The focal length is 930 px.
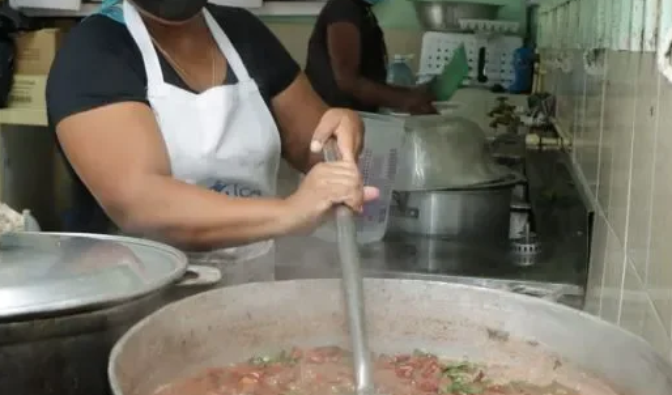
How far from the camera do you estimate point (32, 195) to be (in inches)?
192

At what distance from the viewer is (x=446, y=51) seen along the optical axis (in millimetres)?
4191

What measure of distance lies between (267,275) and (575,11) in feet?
3.63

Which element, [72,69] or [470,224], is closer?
[72,69]

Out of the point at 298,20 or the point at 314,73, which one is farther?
the point at 298,20

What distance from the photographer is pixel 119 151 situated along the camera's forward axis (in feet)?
4.68

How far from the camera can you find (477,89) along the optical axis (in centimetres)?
411

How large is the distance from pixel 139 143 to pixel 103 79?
14cm

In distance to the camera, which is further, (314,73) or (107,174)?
(314,73)

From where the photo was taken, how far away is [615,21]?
1.43 metres

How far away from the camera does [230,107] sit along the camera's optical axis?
1645 millimetres

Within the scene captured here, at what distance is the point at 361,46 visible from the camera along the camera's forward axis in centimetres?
322

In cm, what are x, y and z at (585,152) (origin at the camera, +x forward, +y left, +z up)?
(187, -49, 9)

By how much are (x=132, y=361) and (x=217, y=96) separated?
2.83 feet

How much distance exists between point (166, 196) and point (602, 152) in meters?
0.71

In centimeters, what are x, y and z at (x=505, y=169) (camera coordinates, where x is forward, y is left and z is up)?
(207, -37, 6)

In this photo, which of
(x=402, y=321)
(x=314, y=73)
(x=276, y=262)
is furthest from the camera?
(x=314, y=73)

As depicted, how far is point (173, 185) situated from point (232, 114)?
29 cm

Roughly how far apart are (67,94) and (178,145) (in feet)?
0.69

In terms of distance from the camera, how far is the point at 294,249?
1840 mm

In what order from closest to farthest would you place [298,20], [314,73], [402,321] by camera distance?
1. [402,321]
2. [314,73]
3. [298,20]

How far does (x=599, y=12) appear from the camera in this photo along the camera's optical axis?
169cm

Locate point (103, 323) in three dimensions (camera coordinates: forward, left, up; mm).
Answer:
(821, 206, -112)
